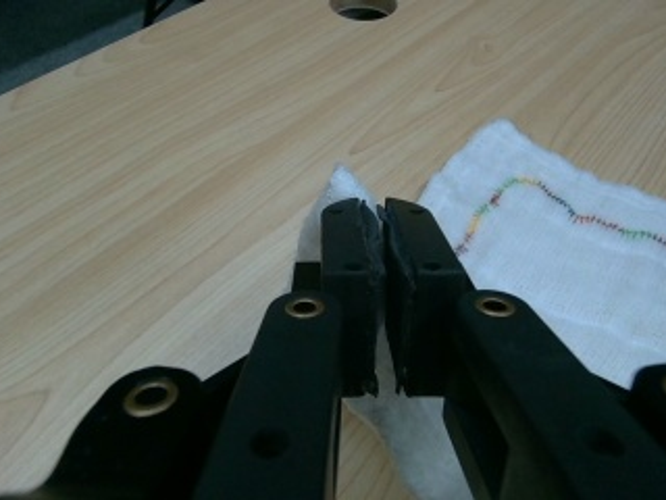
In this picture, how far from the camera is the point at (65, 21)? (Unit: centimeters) 143.7 cm from the camera.
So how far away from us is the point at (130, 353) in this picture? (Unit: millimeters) About 178 mm from the camera.
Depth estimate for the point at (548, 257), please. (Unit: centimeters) The depth is 20.5 cm.
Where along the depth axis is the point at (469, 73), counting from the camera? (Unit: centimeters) It's 28.3 cm away.
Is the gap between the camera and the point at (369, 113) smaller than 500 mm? Yes
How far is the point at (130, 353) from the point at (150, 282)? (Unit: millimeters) I'd say 32 mm.
